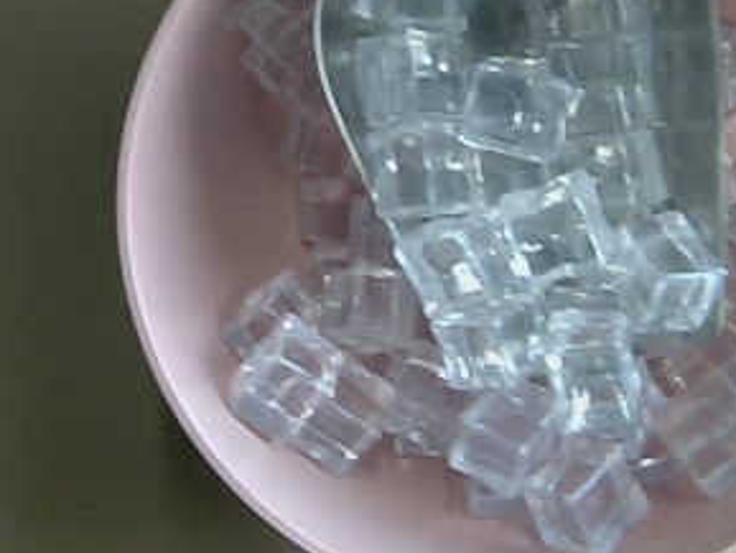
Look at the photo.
So how far is the spot at x=194, y=510 from the spot at x=164, y=222?
[A] 12.3 centimetres [B] 18.8 centimetres
=> A
Can you see whether the spot at x=174, y=330 or the spot at x=194, y=510 is farther from the camera?
[A] the spot at x=174, y=330 [B] the spot at x=194, y=510
=> B
between the spot at x=159, y=508 and the spot at x=164, y=222 which is further from camera
[A] the spot at x=159, y=508 [B] the spot at x=164, y=222
=> A
I need the actual distance from the spot at x=317, y=442 to the spot at x=174, y=330, not the on-screen one.
[A] 8.9 centimetres [B] 5.3 centimetres
=> B
Report the point-to-point distance between the spot at x=166, y=470 and the spot at x=194, y=192.
[A] 5.8 centimetres [B] 11.1 centimetres
=> B
